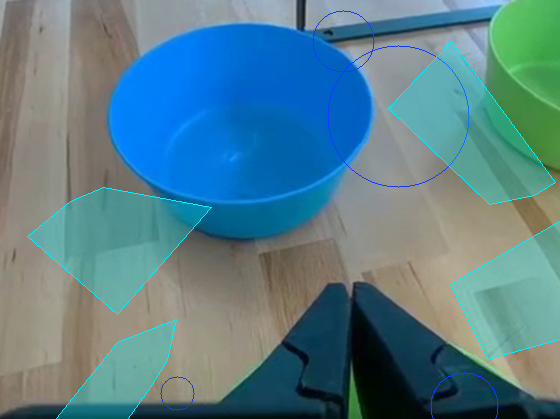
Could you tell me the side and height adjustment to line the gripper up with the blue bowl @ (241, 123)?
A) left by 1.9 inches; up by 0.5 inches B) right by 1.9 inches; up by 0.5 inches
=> A
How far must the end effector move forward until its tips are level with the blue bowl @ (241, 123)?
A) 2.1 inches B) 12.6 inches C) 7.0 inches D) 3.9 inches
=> C
